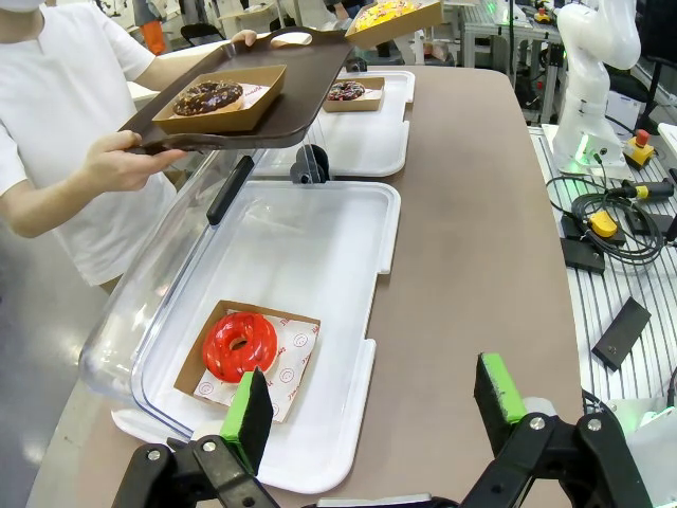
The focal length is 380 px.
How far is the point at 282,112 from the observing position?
444 millimetres

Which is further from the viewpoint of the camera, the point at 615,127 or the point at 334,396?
the point at 615,127

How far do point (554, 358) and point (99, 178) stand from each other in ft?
1.996

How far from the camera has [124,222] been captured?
77.7 centimetres

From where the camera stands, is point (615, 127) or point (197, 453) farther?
point (615, 127)

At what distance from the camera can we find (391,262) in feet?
1.726

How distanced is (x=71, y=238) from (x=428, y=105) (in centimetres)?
86.7

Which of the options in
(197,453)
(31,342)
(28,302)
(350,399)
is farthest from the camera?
(28,302)

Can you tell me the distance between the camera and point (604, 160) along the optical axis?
0.799 m

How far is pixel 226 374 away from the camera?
16.02 inches

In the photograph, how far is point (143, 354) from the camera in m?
0.269

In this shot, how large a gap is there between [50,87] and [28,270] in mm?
2234

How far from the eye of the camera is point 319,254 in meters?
0.547

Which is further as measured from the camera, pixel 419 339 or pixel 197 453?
pixel 419 339

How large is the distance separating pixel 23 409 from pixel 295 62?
201.4 cm

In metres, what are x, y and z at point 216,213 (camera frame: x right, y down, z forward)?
(-0.109, -0.041, 0.330)

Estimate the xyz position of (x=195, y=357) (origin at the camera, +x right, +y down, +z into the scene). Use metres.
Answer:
(-0.174, 0.119, 0.435)

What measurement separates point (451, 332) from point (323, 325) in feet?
0.514

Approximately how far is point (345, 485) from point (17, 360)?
2193 millimetres

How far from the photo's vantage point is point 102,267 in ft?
2.631

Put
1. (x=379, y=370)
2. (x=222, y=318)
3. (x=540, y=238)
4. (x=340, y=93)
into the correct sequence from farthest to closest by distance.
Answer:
(x=340, y=93) → (x=540, y=238) → (x=222, y=318) → (x=379, y=370)

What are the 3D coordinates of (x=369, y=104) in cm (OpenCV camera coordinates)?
(6.9, -34.0, 79.6)

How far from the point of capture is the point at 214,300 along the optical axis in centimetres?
51.6
